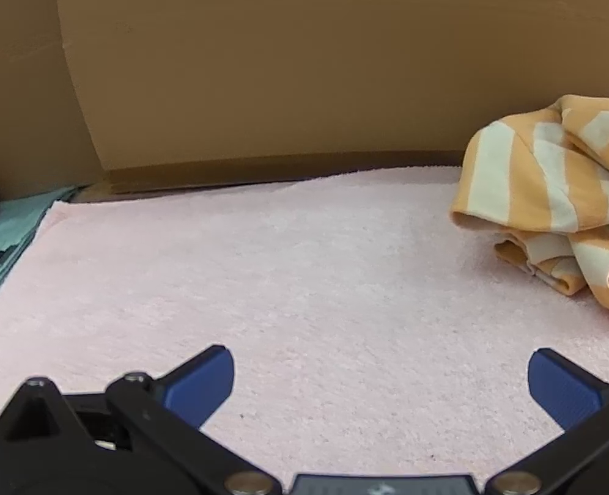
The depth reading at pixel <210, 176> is 0.433 m.
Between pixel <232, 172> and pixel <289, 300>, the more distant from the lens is pixel <232, 172>.
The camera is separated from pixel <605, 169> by 0.236 m.
